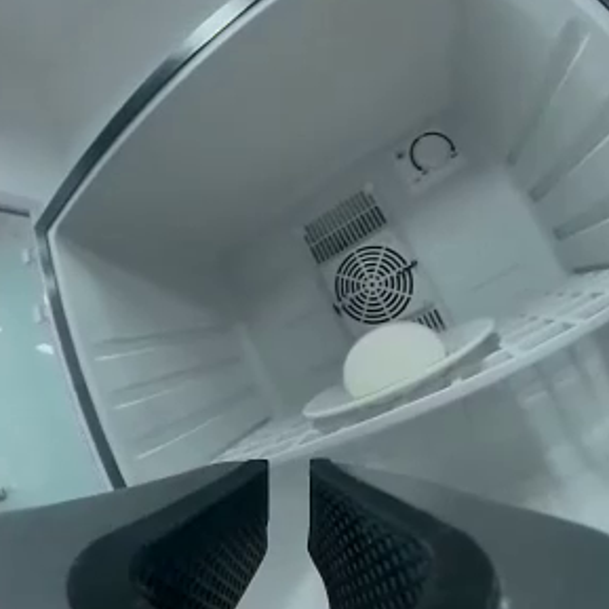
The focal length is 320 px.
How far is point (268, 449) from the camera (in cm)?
21.1
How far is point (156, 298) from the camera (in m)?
0.309
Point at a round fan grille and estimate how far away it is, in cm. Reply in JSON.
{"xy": [376, 283], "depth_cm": 31.7}
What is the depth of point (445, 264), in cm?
29.4
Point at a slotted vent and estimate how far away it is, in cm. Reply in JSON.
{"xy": [357, 215], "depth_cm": 33.3}
